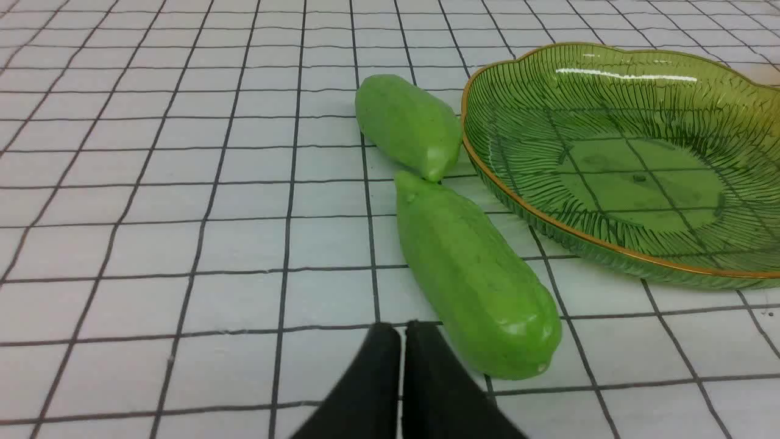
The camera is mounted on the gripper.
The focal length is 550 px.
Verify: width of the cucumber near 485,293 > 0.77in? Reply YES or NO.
YES.
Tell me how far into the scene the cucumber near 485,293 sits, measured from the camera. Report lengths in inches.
It's roughly 9.1in from the lens.
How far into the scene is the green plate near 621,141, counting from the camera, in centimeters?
I'd say 40.0cm.
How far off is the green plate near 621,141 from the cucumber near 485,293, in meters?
Somewhere around 0.229m.
